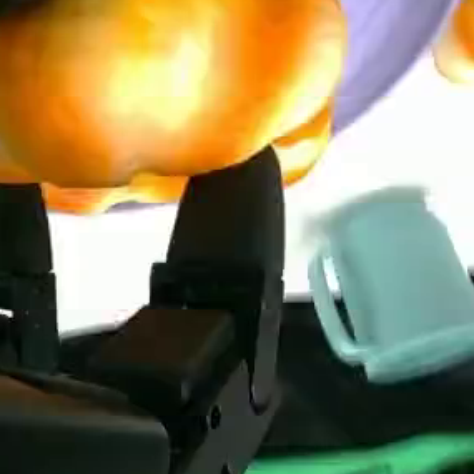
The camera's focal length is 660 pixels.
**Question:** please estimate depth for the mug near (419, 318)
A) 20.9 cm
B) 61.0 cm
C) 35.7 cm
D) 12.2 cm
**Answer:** C

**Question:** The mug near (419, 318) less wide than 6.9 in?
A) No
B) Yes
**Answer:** B

